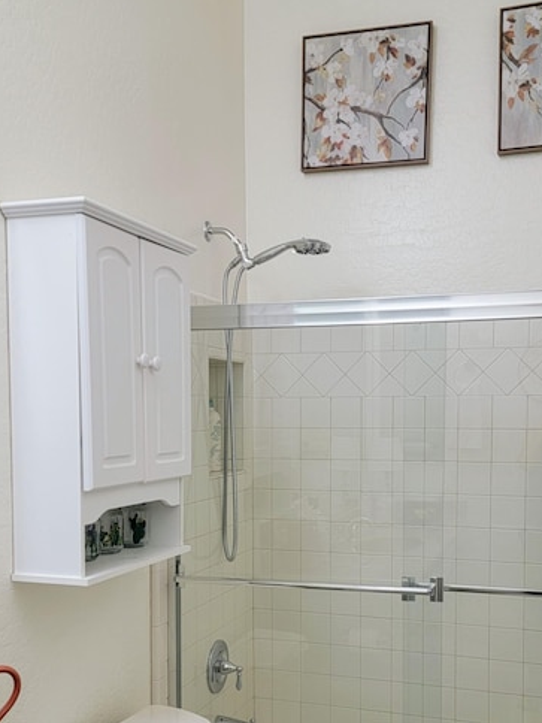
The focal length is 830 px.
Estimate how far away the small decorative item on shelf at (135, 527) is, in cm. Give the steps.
Endpoints: (135, 506), (135, 547)
Physical size ≈ 10.7 cm
Size in pixels = 547 − 506 = 41 px
Distance from the camera = focal length × physical size / size in pixels = 830 × 10.7 / 41 = 216.6 cm
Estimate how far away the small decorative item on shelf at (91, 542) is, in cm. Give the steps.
Endpoints: (91, 523), (92, 561)
Physical size ≈ 8.9 cm
Size in pixels = √((92 − 91)² + (561 − 523)²) = 38 px
Distance from the camera = focal length × physical size / size in pixels = 830 × 8.9 / 38 = 194.4 cm
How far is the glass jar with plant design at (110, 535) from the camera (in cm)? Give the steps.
Endpoints: (110, 510), (112, 554)
Physical size ≈ 10.9 cm
Size in pixels = √((112 − 110)² + (554 − 510)²) = 44 px
Distance from the camera = focal length × physical size / size in pixels = 830 × 10.9 / 44 = 205.6 cm
